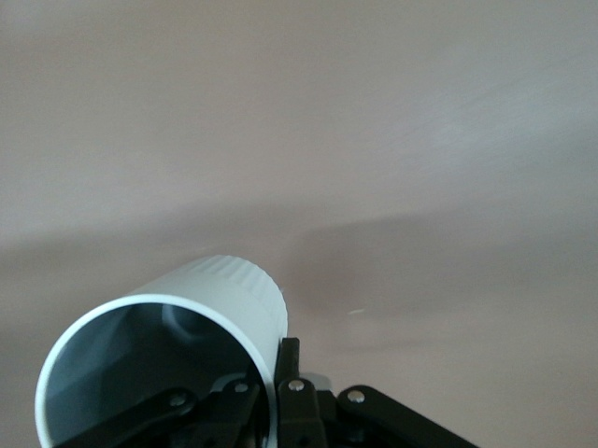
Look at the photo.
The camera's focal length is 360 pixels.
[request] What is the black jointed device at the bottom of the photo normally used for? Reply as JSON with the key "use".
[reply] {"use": "gripping and holding objects"}
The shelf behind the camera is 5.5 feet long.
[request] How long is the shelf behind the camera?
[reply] The shelf behind the camera is 5.5 feet long.
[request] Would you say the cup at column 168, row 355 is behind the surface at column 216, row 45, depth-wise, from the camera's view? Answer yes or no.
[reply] no
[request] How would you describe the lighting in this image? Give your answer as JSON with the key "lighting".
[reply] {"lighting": "dim and soft, with faint shadows on the surface and a brighter patch at the upper right"}
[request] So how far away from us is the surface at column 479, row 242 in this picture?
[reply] 28.7 centimetres, roughly.
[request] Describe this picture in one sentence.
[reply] A black gripper is holding a white, cup-like cylinder with an open end above a plain, pale surface.
